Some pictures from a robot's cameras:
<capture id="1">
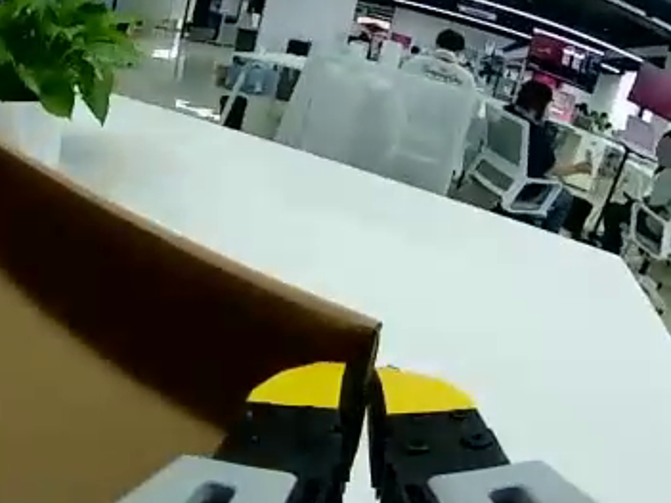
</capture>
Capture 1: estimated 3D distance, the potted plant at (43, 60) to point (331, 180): 59.6 centimetres
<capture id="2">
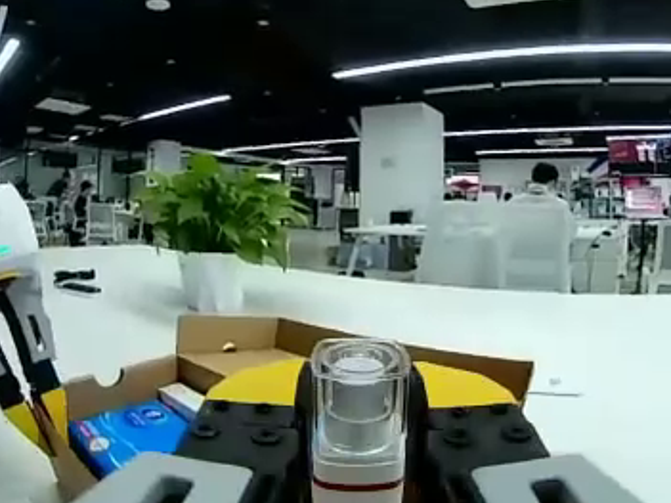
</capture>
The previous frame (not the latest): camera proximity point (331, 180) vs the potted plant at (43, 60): the potted plant at (43, 60)
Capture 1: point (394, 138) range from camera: 96.8 centimetres
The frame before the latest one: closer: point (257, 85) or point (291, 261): point (291, 261)
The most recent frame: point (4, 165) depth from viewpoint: 437.7 centimetres
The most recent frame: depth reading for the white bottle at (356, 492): 10.3 centimetres
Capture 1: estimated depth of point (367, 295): 50.2 centimetres
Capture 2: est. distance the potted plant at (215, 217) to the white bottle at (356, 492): 73.3 centimetres
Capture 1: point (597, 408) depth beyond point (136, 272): 21.9 centimetres
